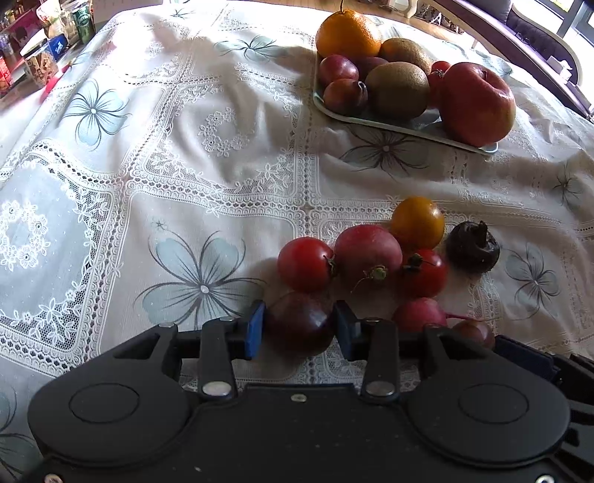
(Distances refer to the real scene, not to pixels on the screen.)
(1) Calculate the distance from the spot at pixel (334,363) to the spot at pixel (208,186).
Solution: 14.5cm
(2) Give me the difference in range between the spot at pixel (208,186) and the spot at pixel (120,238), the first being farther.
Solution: 4.1cm
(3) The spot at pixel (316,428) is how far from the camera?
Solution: 4.8cm
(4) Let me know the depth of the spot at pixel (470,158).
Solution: 21.6cm
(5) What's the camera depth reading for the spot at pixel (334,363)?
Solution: 15.1cm
